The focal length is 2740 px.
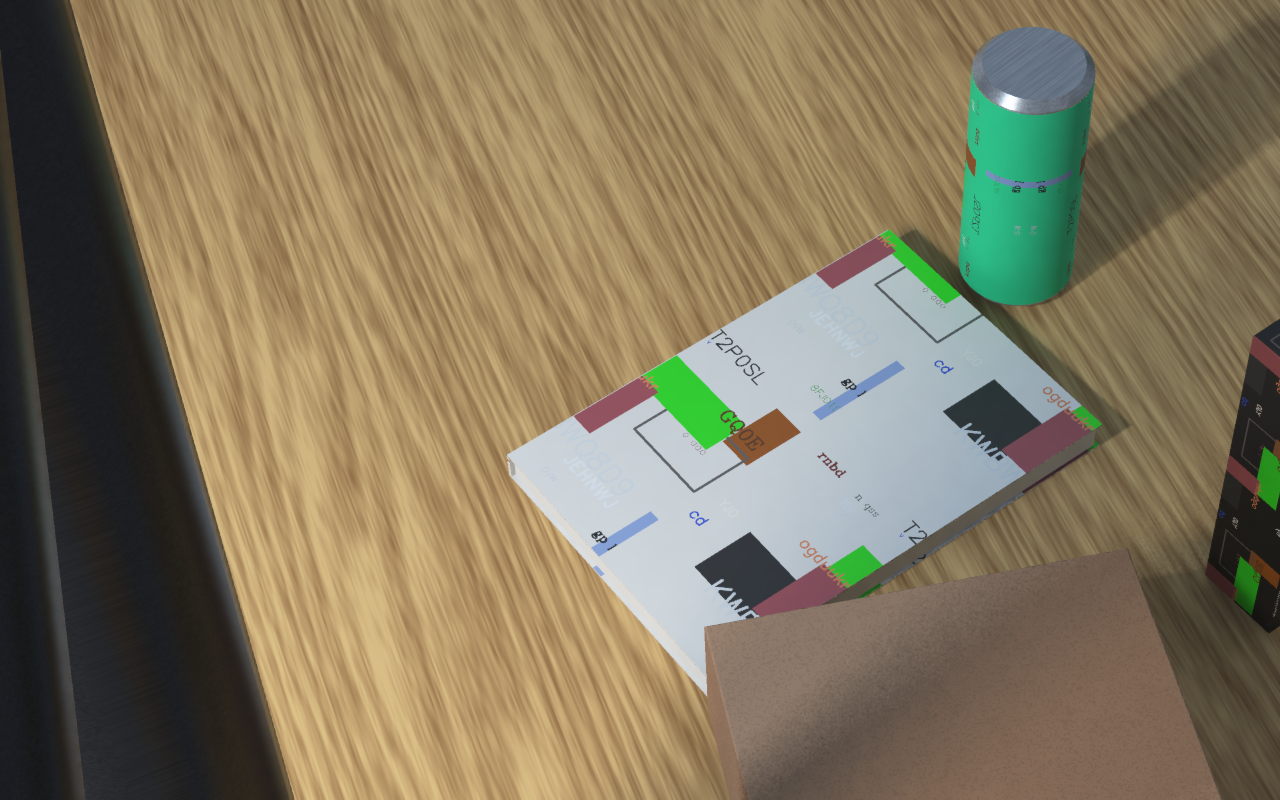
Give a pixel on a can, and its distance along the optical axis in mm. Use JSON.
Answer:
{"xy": [1024, 164], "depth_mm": 1194}

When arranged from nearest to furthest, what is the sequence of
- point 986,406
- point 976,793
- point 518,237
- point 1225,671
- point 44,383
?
point 44,383, point 976,793, point 1225,671, point 986,406, point 518,237

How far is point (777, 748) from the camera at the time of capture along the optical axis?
1056 millimetres

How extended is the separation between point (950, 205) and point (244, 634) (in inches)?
25.12

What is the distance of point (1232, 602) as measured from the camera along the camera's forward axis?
1.164m

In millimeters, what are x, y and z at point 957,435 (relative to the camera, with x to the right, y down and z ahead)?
(140, 16, 1207)

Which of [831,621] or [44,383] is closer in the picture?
[44,383]

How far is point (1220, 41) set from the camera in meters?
1.376

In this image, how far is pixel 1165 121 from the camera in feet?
4.405

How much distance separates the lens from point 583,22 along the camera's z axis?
1.405 metres

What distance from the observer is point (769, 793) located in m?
1.043

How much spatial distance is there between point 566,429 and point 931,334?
0.172 metres

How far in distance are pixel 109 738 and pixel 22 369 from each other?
219mm

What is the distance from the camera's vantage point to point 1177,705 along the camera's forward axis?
3.477ft

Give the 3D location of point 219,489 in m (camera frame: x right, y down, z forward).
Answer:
(-0.188, 0.040, 1.226)

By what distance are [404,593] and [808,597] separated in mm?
175

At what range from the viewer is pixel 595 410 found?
4.018ft

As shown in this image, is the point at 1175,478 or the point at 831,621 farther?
the point at 1175,478
